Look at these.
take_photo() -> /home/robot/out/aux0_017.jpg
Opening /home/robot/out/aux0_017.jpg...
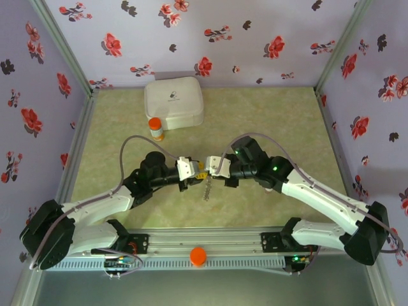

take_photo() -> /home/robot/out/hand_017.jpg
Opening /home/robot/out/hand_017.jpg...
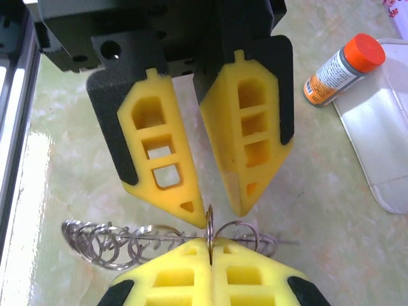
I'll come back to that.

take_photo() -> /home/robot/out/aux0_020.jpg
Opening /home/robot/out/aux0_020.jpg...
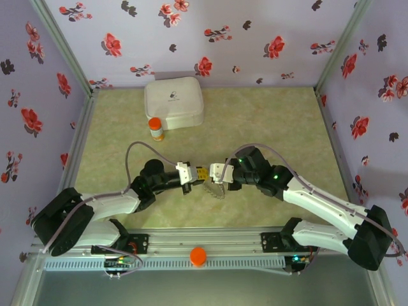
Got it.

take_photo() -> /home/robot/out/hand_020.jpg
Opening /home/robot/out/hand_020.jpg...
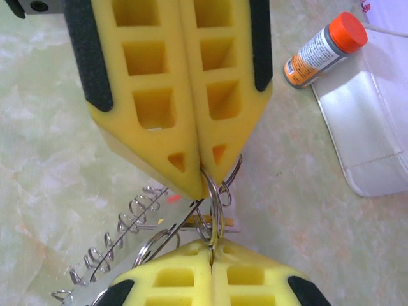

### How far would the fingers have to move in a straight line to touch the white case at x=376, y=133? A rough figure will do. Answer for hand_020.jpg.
The fingertips are 34 cm from the white case at x=376, y=133.

